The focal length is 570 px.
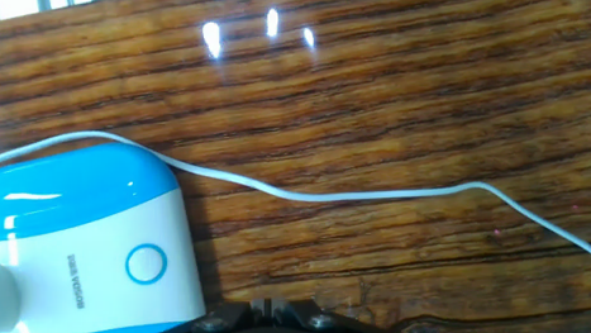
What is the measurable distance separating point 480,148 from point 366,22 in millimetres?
120

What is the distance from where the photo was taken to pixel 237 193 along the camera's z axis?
40.3cm

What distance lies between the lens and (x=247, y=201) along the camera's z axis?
15.84 inches

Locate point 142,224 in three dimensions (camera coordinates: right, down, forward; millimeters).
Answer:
(-100, 38, 371)

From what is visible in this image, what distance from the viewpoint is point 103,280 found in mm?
366

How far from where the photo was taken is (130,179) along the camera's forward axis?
37.6 cm

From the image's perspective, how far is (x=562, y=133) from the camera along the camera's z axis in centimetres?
40.4

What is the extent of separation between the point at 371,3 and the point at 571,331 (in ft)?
0.867

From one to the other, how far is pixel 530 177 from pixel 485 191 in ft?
0.107

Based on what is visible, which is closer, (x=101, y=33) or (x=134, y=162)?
(x=134, y=162)

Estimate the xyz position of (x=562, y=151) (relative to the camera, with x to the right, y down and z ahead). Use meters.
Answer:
(0.185, -0.011, 0.404)

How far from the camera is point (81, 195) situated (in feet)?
1.220

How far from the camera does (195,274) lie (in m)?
0.384

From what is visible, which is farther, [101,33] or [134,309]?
[101,33]

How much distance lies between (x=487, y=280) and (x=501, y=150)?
90 mm

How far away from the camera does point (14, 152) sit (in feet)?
1.305

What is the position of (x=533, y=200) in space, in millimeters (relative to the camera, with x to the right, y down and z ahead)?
(164, 23, 402)

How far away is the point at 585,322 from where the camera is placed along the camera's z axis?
15.65 inches

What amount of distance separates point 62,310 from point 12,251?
51mm

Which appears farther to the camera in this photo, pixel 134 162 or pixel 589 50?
pixel 589 50

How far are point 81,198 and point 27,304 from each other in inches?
2.93
